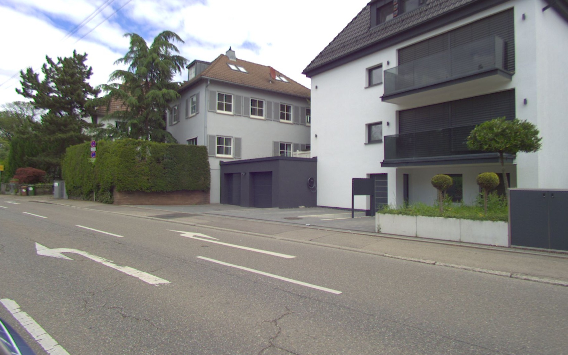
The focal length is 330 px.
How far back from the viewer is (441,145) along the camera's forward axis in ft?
42.0

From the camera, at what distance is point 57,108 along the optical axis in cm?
2893

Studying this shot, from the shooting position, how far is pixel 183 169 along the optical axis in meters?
20.0

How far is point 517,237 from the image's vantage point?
7.37 m

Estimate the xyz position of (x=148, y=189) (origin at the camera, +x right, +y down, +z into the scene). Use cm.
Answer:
(-785, 66, 1896)

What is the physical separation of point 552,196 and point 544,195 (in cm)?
13

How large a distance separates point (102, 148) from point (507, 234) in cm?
1982

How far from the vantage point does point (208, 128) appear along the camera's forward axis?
2175cm

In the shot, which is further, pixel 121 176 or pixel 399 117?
pixel 121 176

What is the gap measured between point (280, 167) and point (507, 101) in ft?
31.3

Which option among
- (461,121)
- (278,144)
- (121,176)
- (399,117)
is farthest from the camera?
(278,144)

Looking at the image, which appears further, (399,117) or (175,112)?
(175,112)

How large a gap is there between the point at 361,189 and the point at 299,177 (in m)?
4.83

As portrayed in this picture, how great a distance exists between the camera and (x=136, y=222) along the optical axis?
36.6 ft

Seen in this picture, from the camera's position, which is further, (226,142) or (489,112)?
(226,142)

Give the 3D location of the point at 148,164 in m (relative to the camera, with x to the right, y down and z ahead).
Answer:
(-7.85, -0.74, 18.90)

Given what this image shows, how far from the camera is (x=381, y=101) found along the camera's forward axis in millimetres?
15002

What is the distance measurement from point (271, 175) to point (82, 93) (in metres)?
20.6

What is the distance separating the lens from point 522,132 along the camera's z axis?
28.0 ft

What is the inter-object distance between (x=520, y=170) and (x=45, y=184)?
44213 millimetres

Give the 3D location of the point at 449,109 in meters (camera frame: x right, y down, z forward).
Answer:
(6.28, -2.51, 12.88)

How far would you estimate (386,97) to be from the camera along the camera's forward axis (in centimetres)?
1345

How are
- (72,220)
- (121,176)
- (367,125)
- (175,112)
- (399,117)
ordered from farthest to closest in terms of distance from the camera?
(175,112) > (121,176) > (367,125) > (399,117) > (72,220)
